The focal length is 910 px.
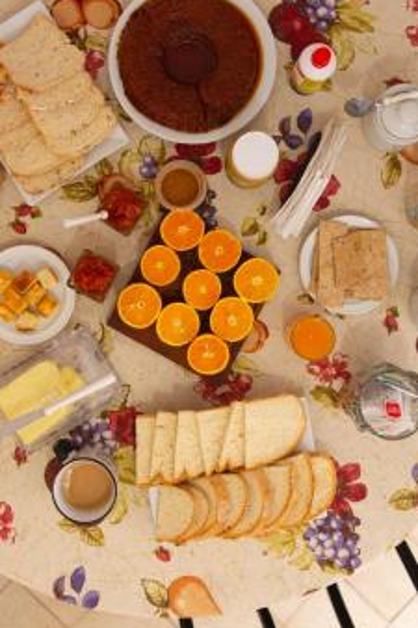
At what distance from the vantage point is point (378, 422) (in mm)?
1730

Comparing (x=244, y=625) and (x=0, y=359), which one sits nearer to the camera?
(x=0, y=359)

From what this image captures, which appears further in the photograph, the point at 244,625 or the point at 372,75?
the point at 244,625

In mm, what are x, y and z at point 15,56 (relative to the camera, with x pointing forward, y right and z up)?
(1693, -367, 489)

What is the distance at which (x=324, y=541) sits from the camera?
180 centimetres

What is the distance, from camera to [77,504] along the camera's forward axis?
1.74 metres

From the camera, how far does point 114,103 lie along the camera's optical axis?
5.76 ft

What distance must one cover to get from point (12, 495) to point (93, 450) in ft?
0.58

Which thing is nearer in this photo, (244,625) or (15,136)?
(15,136)

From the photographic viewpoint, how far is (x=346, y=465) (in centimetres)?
180

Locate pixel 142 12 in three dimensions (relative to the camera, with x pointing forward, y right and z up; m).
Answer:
(1.74, -0.13, 0.59)

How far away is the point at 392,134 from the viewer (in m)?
1.72

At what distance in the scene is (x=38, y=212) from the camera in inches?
69.3

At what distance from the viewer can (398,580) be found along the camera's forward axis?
2781 mm

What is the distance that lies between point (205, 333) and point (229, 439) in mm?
206

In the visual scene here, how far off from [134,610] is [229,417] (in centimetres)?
41

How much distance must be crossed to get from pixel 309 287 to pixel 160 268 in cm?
29

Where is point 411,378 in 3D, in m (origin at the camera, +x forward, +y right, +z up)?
(1.75, 0.38, -0.12)

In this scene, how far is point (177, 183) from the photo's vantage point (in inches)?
68.8

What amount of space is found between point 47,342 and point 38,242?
0.20 m

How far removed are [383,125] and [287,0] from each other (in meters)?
0.32
